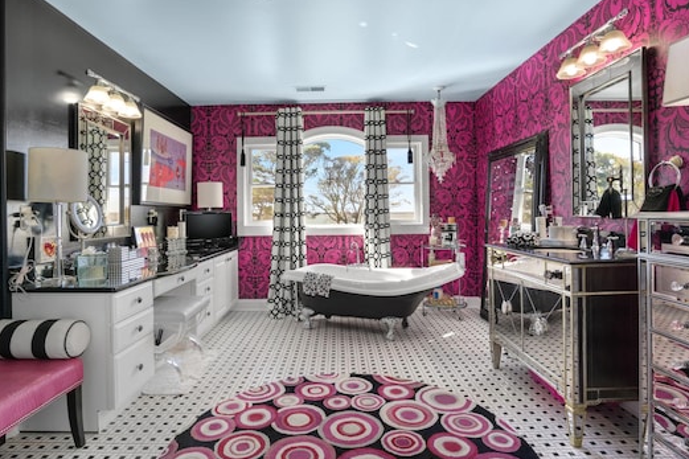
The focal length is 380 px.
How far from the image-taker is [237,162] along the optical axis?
5.10 m

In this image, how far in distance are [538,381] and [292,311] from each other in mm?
2826

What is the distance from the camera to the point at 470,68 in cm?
381

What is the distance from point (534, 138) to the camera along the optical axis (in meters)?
3.60

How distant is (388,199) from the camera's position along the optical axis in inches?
193

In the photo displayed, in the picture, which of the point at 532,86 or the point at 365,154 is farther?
the point at 365,154

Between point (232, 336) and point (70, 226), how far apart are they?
6.14 feet

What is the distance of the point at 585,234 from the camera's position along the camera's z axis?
2485 mm

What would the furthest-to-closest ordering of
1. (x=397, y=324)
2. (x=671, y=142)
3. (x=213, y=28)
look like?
(x=397, y=324) > (x=213, y=28) > (x=671, y=142)

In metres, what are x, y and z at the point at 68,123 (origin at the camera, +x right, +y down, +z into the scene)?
(-2.10, -0.81, 2.79)

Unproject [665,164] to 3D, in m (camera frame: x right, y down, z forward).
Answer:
(1.79, -0.37, 2.13)

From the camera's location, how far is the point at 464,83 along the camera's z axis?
4.29 meters

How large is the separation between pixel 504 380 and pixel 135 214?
12.0 feet

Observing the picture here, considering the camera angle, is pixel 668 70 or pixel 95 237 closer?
pixel 668 70

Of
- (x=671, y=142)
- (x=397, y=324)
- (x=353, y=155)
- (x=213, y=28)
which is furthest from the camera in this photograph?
(x=353, y=155)

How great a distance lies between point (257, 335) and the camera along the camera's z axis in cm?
406

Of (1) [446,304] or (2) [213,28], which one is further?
(1) [446,304]

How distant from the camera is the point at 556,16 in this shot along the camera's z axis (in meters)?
2.81

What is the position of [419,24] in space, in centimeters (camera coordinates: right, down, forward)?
(59, -161, 290)

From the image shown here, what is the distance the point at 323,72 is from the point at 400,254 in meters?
2.55

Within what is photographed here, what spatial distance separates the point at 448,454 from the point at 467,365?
185cm

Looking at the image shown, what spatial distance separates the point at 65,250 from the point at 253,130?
2895 millimetres

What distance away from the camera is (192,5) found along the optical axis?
2.58m
